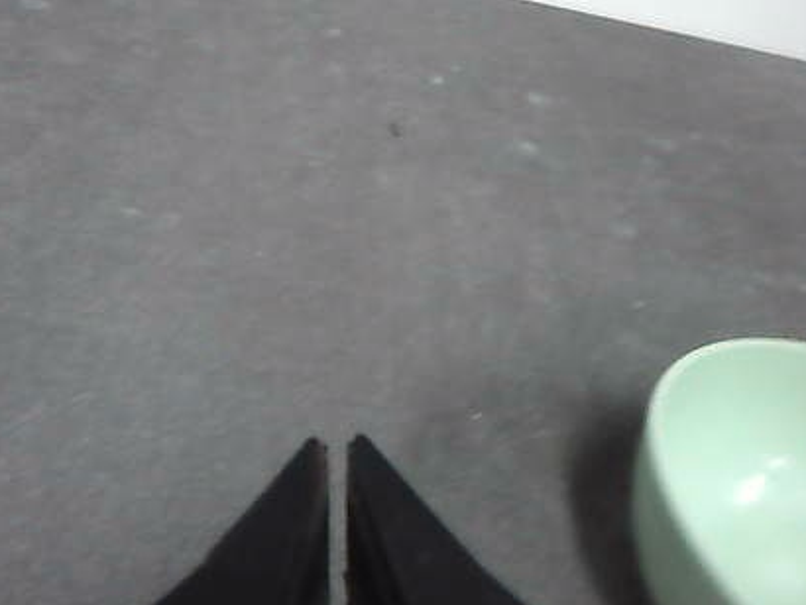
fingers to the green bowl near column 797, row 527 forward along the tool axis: 13.7 centimeters
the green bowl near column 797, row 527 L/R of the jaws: Right
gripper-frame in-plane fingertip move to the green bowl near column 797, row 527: 14.8 centimeters right and 11.5 centimeters down
